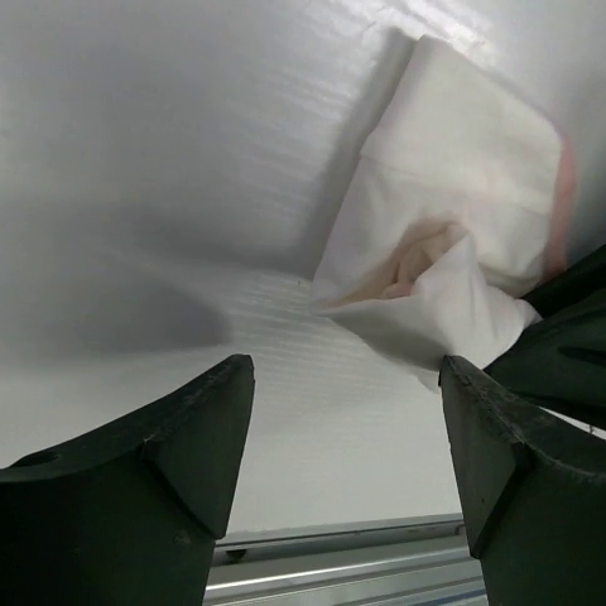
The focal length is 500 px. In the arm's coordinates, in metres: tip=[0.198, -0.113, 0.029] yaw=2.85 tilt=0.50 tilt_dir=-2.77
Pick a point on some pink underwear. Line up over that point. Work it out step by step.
Pink underwear: at (463, 215)
Going straight down, the gripper lands at: (320, 321)
Error right in the image ≈ 0.048 m
Error up in the image ≈ 0.033 m
Image right, in the arm's axes = (cos(yaw), sin(yaw)) = (cos(2.85), sin(2.85)) = (-0.958, 0.287)
Image up, in the arm's axes = (-sin(yaw), cos(yaw)) = (-0.287, -0.958)
Move = error right × image right + error up × image up = 0.048 × (-0.958, 0.287) + 0.033 × (-0.287, -0.958) = (-0.055, -0.018) m
New position = tip + move = (0.198, -0.113) + (-0.055, -0.018) = (0.143, -0.131) m
Distance to move = √((-0.055)² + (-0.018)²) = 0.058 m
Lined up to begin with (within 0.02 m)? 0.058 ≥ 0.02, so no
